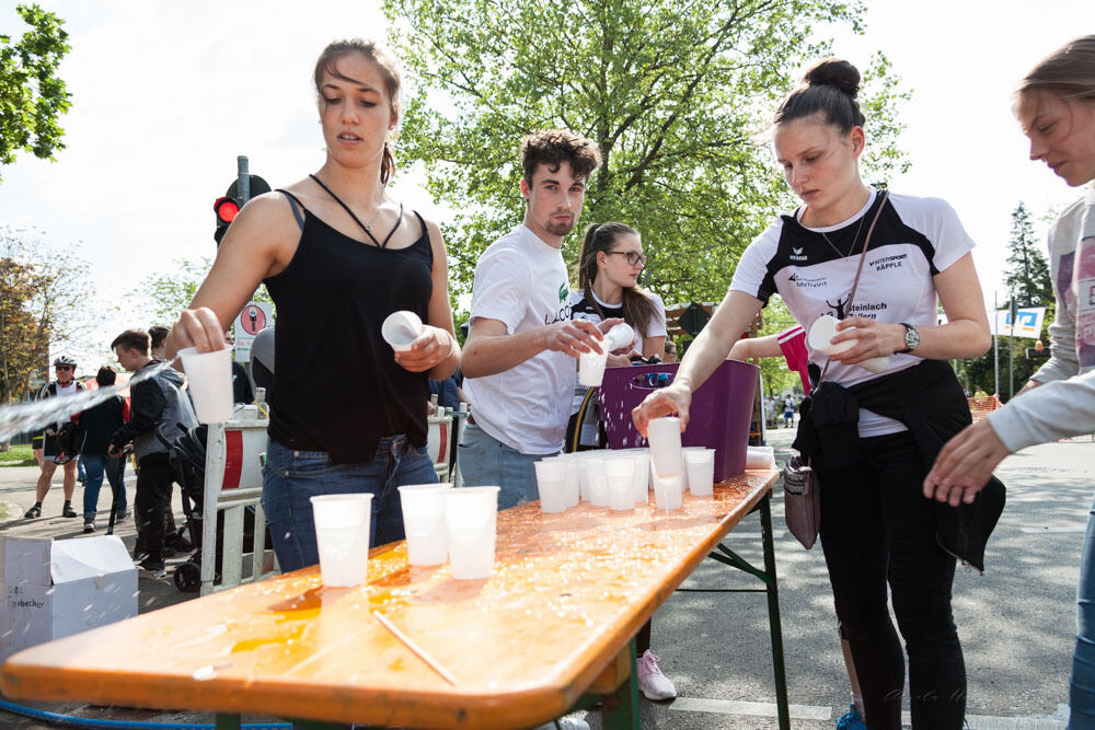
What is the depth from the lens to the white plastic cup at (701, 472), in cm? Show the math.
Edges: (699, 448), (698, 496)
Physical size across the line of sight ~ 14.7 cm
Apparent size = sqrt((699 - 698)**2 + (496 - 448)**2) = 48 px
Focal length ~ 780 px
Distance = focal length * physical size / apparent size = 780 * 14.7 / 48 = 238.9 cm
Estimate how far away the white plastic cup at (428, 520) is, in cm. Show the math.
Edges: (424, 484), (431, 567)
Physical size across the line of sight ~ 15.8 cm
Apparent size = sqrt((431 - 424)**2 + (567 - 484)**2) = 83 px
Distance = focal length * physical size / apparent size = 780 * 15.8 / 83 = 148.5 cm
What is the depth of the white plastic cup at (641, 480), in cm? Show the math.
Edges: (640, 450), (643, 503)
Physical size across the line of sight ~ 15.3 cm
Apparent size = sqrt((643 - 640)**2 + (503 - 450)**2) = 53 px
Distance = focal length * physical size / apparent size = 780 * 15.3 / 53 = 225.2 cm
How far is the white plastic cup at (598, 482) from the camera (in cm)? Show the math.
Edges: (593, 457), (598, 506)
Physical size across the line of sight ~ 13.7 cm
Apparent size = sqrt((598 - 593)**2 + (506 - 457)**2) = 49 px
Distance = focal length * physical size / apparent size = 780 * 13.7 / 49 = 218.1 cm
